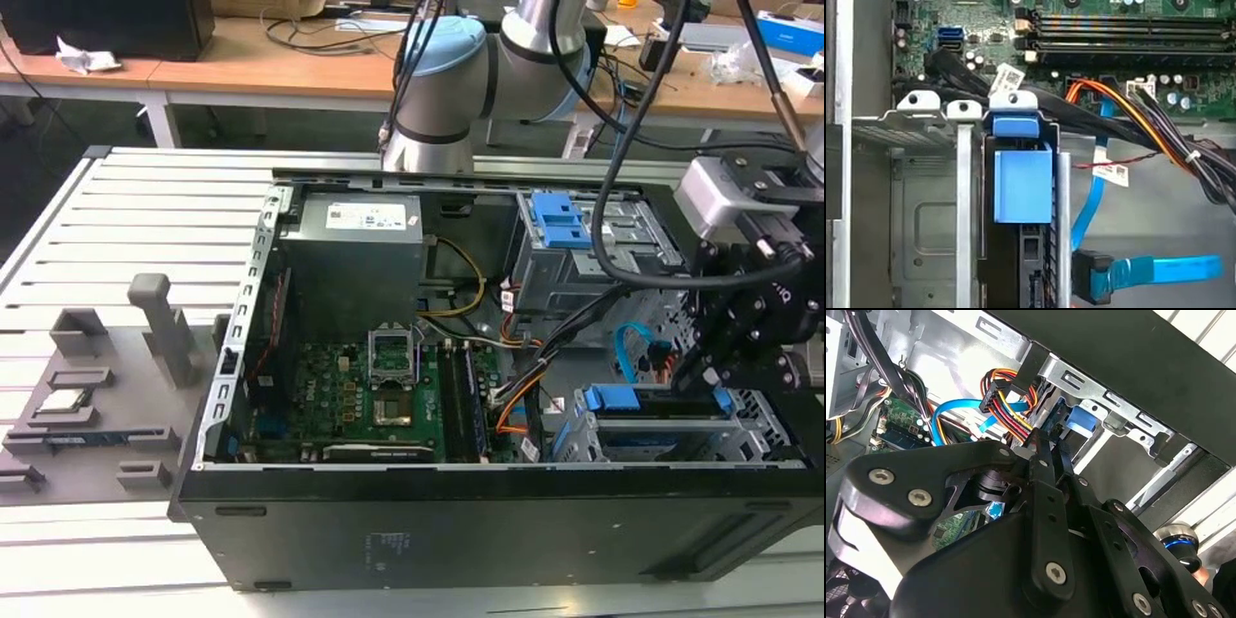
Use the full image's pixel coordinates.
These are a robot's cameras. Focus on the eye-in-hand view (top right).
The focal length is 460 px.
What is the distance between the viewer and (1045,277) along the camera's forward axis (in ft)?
0.566

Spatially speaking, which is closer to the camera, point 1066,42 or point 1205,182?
point 1205,182

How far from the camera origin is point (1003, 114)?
0.549 feet

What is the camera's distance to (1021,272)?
0.547ft

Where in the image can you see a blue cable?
(1151,272)

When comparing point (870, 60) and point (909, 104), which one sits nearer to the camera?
point (909, 104)

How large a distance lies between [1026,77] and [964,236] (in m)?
0.166

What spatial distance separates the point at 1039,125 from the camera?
0.166 m

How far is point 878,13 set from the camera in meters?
0.263

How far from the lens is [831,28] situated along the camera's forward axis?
15.1 centimetres

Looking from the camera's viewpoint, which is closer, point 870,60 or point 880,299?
point 870,60

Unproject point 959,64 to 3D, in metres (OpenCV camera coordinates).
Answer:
(-0.038, -0.048, 0.246)

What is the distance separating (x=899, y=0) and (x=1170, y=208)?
233 mm

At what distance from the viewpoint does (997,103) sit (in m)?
0.164

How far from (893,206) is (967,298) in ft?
0.537

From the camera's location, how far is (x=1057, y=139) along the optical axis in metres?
0.174

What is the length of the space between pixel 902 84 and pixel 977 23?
72 mm

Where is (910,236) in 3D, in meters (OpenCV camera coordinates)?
(-0.083, 0.057, 0.311)
